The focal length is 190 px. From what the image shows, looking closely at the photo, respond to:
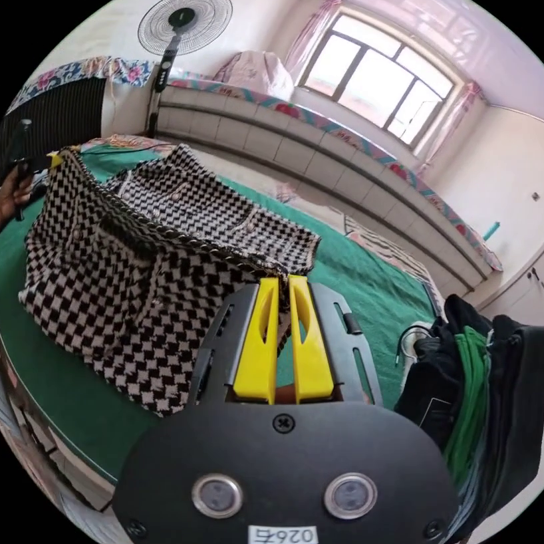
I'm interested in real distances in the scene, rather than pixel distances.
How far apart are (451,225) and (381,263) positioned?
4.223 feet

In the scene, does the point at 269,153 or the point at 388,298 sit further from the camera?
the point at 269,153

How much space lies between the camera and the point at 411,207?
115.4 cm

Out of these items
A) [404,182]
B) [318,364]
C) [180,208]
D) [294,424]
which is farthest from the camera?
[404,182]

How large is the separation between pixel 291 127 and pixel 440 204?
4.156 ft

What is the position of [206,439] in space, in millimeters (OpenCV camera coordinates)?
(-20, 47, 39)

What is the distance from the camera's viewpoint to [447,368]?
20.8 centimetres

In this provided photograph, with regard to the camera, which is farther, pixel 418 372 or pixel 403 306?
pixel 403 306

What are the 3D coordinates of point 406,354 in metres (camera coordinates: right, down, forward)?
(0.343, 0.207, 0.373)

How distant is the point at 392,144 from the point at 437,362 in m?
3.517

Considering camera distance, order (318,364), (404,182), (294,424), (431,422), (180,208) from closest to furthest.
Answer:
1. (294,424)
2. (318,364)
3. (431,422)
4. (180,208)
5. (404,182)

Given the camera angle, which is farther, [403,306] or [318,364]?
[403,306]

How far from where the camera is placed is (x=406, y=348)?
0.384m

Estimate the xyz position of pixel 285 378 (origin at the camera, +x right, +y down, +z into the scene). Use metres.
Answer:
(0.019, 0.163, 0.261)

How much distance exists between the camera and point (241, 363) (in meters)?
0.069

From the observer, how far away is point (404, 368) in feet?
1.158

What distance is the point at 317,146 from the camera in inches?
44.98

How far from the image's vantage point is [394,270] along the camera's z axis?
0.618m

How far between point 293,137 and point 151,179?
1071 mm

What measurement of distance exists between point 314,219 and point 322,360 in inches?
23.50

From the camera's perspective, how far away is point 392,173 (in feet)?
3.493

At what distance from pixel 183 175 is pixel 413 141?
3.637 m

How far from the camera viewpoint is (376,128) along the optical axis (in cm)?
224.3
